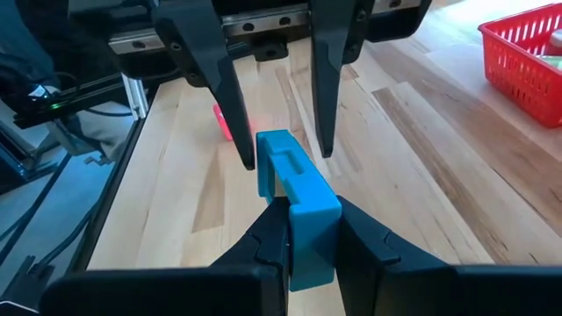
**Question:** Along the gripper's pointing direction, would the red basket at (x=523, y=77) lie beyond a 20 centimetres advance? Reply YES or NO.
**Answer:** NO

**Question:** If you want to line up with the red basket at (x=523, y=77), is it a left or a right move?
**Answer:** right

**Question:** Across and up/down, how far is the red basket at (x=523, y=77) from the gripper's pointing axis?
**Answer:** right 19.1 centimetres, up 3.5 centimetres

